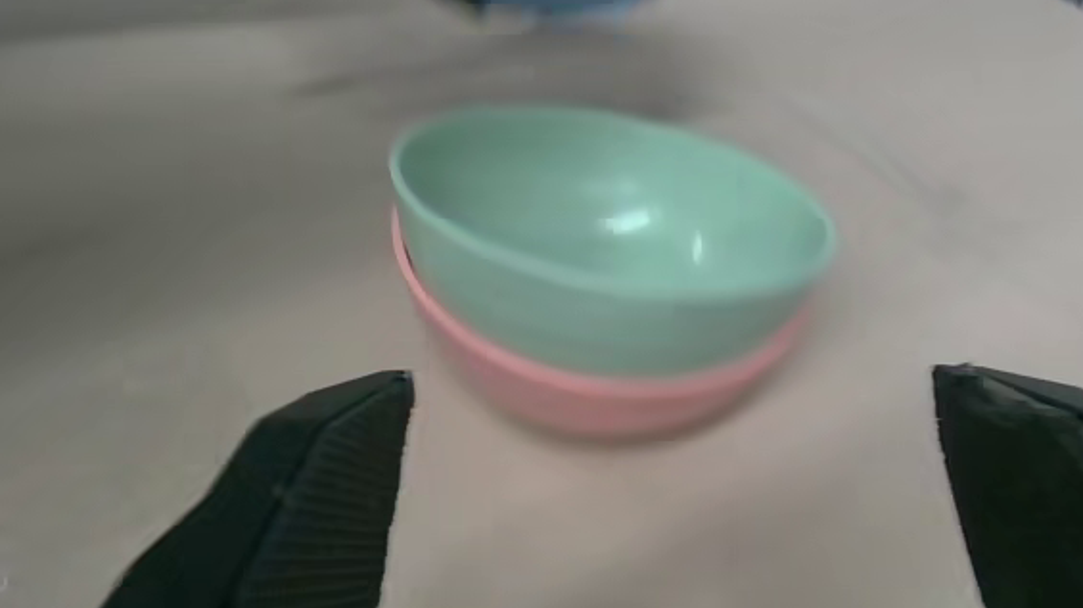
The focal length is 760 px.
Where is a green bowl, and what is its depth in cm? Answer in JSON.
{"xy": [599, 242], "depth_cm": 29.8}
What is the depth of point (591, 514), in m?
0.23
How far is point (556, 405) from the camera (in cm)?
22.3
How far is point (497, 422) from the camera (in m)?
0.24
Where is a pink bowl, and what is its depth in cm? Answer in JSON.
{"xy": [577, 405], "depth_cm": 22.1}
